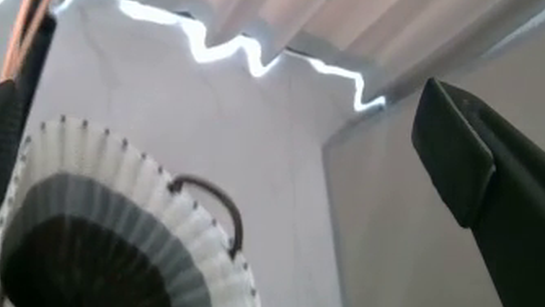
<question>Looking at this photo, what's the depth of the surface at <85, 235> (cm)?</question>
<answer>Approximately 100.7 cm.</answer>
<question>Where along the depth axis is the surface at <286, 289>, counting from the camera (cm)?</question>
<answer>The camera is 136.4 cm from the surface at <286, 289>.</answer>
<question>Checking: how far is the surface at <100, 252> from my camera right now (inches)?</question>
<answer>40.0 in.</answer>
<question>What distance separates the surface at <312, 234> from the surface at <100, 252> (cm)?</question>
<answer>64.0 cm</answer>
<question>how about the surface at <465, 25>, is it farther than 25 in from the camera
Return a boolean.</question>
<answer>true</answer>
